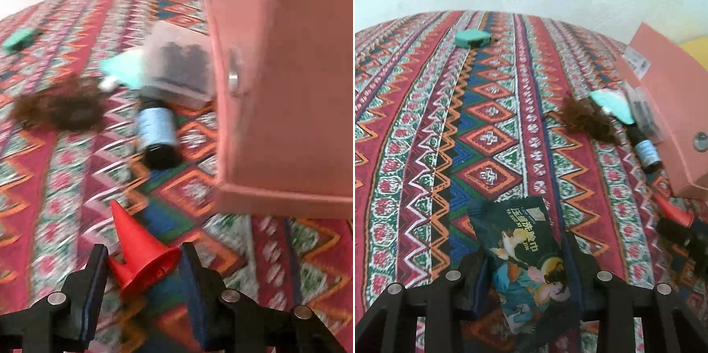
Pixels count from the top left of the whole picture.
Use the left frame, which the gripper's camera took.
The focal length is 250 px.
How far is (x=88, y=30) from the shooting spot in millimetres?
278

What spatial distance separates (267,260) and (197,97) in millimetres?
123

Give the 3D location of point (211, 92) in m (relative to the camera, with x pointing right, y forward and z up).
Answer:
(0.029, 0.187, 0.066)

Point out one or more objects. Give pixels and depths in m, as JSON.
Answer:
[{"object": "brown tuft", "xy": [61, 110], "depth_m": 0.191}]

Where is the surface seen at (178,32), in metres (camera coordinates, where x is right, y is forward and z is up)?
(0.006, 0.193, 0.128)

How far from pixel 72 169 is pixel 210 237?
0.104 m

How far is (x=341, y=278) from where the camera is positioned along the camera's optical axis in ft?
0.379

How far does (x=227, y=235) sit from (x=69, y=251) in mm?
93

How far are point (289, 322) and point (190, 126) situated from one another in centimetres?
14.0

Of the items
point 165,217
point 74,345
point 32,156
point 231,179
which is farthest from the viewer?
point 32,156

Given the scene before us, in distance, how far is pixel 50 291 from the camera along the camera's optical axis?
120mm

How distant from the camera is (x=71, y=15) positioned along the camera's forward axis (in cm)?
32.9

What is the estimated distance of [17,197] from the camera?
0.154 metres

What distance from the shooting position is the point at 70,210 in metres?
0.147

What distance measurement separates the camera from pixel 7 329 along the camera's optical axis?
2.01 inches

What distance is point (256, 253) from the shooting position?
12.8 centimetres

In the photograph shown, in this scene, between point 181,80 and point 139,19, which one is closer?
point 181,80

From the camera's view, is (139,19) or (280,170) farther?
(139,19)
